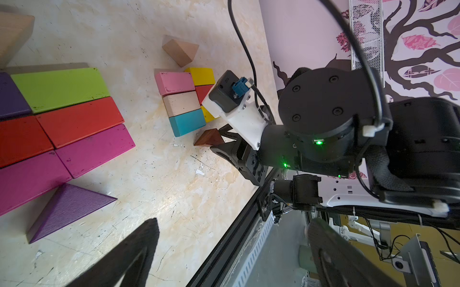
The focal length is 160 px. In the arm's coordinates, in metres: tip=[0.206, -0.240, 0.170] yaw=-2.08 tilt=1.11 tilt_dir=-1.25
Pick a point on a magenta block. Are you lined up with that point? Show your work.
Magenta block: pixel (82, 156)
Where the gripper would land if it went straight down: (121, 206)
Error right in the image ≈ -0.046 m
Error up in the image ≈ 0.048 m
Image right, in the arm's axes = (cos(yaw), sin(yaw)) = (cos(-2.08), sin(-2.08)) = (-0.487, -0.873)
Image up, in the arm's axes = (-sin(yaw), cos(yaw)) = (0.873, -0.487)
Move = error right × image right + error up × image up = -0.046 × (-0.487, -0.873) + 0.048 × (0.873, -0.487) = (0.064, 0.017) m
Goal = tip + move = (0.206, -0.240) + (0.064, 0.017) = (0.270, -0.223) m
Length of the move = √(0.064² + 0.017²) = 0.066 m
Lined up (within 0.02 m)? 0.066 ≥ 0.02, so no
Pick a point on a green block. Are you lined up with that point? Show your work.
Green block: pixel (53, 90)
Where the gripper would land if it went straight down: (121, 206)
Error right in the image ≈ -0.075 m
Error up in the image ≈ 0.099 m
Image right, in the arm's axes = (cos(yaw), sin(yaw)) = (cos(-2.08), sin(-2.08)) = (-0.487, -0.873)
Image up, in the arm's axes = (-sin(yaw), cos(yaw)) = (0.873, -0.487)
Move = error right × image right + error up × image up = -0.075 × (-0.487, -0.873) + 0.099 × (0.873, -0.487) = (0.123, 0.017) m
Goal = tip + move = (0.206, -0.240) + (0.123, 0.017) = (0.329, -0.223) m
Length of the move = √(0.123² + 0.017²) = 0.124 m
Lined up (within 0.02 m)? 0.124 ≥ 0.02, so no
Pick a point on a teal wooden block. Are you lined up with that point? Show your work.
Teal wooden block: pixel (187, 122)
Where the gripper would land if it went straight down: (121, 206)
Error right in the image ≈ 0.071 m
Error up in the image ≈ 0.113 m
Image right, in the arm's axes = (cos(yaw), sin(yaw)) = (cos(-2.08), sin(-2.08)) = (-0.487, -0.873)
Image up, in the arm's axes = (-sin(yaw), cos(yaw)) = (0.873, -0.487)
Move = error right × image right + error up × image up = 0.071 × (-0.487, -0.873) + 0.113 × (0.873, -0.487) = (0.064, -0.117) m
Goal = tip + move = (0.206, -0.240) + (0.064, -0.117) = (0.270, -0.357) m
Length of the move = √(0.064² + (-0.117)²) = 0.133 m
Lined up (within 0.02 m)? 0.133 ≥ 0.02, so no
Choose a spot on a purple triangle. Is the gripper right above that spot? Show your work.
Purple triangle: pixel (74, 201)
Where the gripper would land if it went straight down: (121, 206)
Error right in the image ≈ -0.048 m
Error up in the image ≈ 0.010 m
Image right, in the arm's axes = (cos(yaw), sin(yaw)) = (cos(-2.08), sin(-2.08)) = (-0.487, -0.873)
Image up, in the arm's axes = (-sin(yaw), cos(yaw)) = (0.873, -0.487)
Move = error right × image right + error up × image up = -0.048 × (-0.487, -0.873) + 0.010 × (0.873, -0.487) = (0.032, 0.037) m
Goal = tip + move = (0.206, -0.240) + (0.032, 0.037) = (0.238, -0.203) m
Length of the move = √(0.032² + 0.037²) = 0.049 m
Lined up (within 0.02 m)? 0.049 ≥ 0.02, so no
